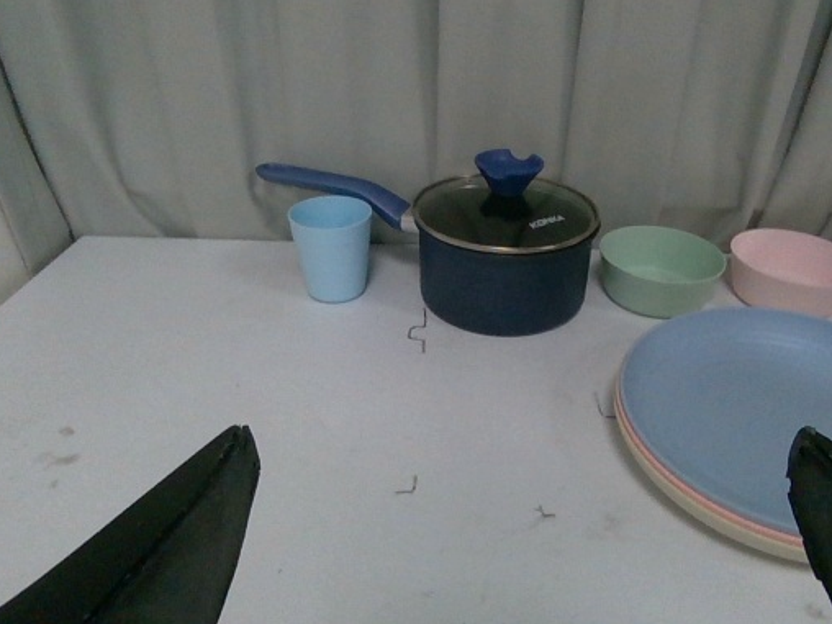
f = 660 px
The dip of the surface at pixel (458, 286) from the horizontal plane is 86°.
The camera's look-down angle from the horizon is 33°.
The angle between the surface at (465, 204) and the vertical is 85°.
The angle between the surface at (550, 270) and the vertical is 5°.
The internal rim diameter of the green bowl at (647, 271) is 0.110 metres.
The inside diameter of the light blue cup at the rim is 0.069 metres.
